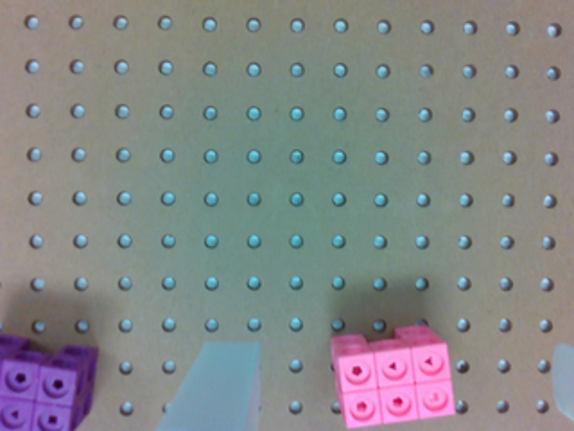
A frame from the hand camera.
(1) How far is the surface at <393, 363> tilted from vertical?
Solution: 83°
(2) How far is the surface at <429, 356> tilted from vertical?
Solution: 82°
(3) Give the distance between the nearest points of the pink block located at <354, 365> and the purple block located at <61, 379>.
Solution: 0.133 m
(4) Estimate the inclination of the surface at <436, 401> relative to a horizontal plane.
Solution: 3°
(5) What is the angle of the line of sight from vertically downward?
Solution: 4°
